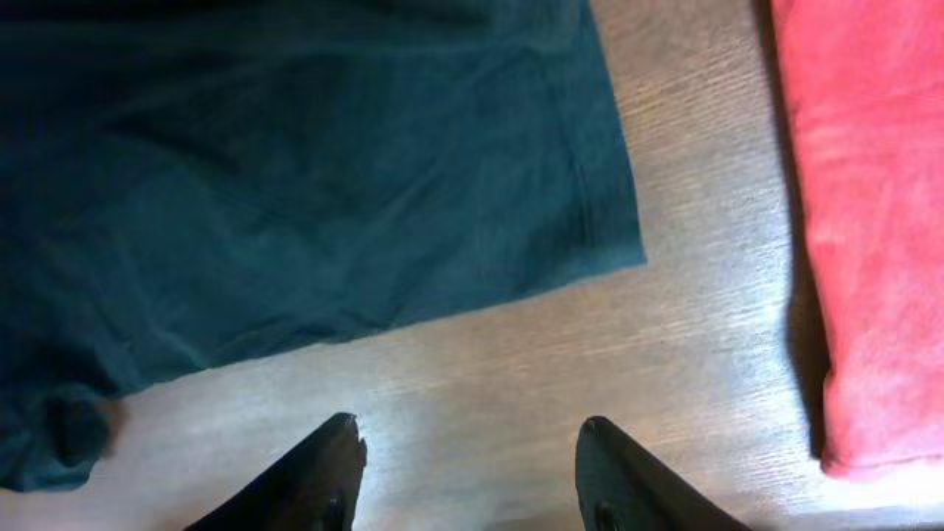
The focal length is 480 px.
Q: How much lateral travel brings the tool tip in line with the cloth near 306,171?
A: Relative to the jaws, the side-to-side position of the cloth near 306,171 is 8.5 centimeters left.
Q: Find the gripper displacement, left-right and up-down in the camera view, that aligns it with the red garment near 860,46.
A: Relative to where the gripper currently aims, the red garment lies 13.5 centimeters right and 7.2 centimeters up.
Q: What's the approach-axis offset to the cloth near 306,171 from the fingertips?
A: Along where the gripper points, the separation between its tips and the cloth near 306,171 is 17.2 centimeters.
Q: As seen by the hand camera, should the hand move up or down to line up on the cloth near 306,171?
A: Per the wrist feed, pointing the jaws at the cloth near 306,171 needs a move up.
